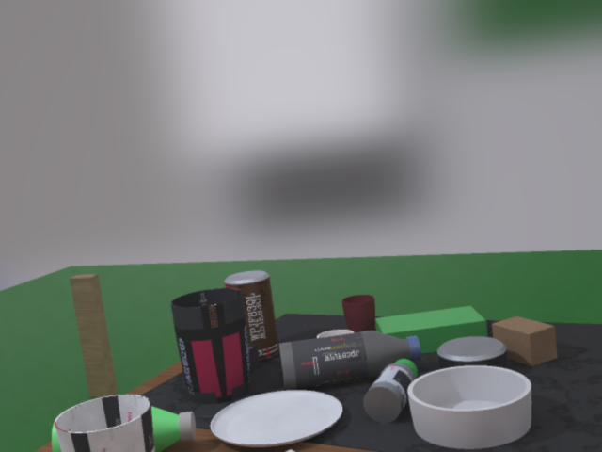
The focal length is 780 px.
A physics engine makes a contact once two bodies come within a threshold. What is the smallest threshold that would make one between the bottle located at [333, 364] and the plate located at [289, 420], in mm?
10 mm
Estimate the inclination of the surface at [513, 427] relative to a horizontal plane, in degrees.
84°
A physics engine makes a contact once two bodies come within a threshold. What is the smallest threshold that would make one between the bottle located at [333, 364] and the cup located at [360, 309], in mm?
114 mm
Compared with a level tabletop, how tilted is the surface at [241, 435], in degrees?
0°
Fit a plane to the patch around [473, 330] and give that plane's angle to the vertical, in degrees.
0°
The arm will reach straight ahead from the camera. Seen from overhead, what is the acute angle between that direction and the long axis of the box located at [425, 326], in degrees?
88°
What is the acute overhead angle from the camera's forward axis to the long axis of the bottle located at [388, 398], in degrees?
22°
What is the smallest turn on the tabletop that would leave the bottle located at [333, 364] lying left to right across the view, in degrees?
4°
